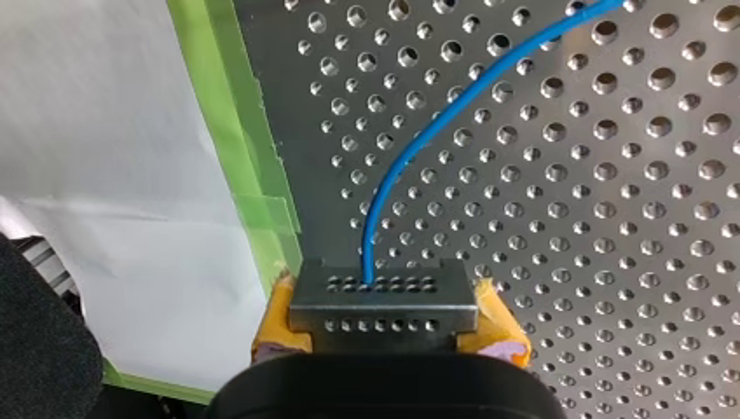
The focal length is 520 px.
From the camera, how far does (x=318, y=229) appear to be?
316 mm

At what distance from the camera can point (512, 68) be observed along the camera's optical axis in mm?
221

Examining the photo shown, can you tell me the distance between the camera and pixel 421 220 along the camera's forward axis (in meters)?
0.289

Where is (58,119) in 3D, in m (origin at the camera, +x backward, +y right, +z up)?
(-0.359, -0.214, 0.071)

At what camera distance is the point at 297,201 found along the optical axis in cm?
30.9

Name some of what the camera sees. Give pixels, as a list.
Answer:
- blue cable (397, 166)

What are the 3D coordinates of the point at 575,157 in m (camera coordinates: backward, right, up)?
(-0.233, 0.090, 0.029)

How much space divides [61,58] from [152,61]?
7.4cm

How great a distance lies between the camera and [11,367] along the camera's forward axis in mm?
486

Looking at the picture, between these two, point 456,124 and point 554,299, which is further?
point 554,299

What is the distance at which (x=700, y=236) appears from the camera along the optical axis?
234mm

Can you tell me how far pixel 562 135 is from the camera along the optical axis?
0.758ft

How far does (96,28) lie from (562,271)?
0.944ft

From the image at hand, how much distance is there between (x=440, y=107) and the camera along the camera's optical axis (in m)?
0.242

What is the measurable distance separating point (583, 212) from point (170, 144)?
24.2cm

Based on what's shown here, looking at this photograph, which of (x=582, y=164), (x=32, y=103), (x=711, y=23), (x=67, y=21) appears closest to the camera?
(x=711, y=23)

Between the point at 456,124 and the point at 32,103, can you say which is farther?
the point at 32,103

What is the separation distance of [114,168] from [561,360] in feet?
1.041
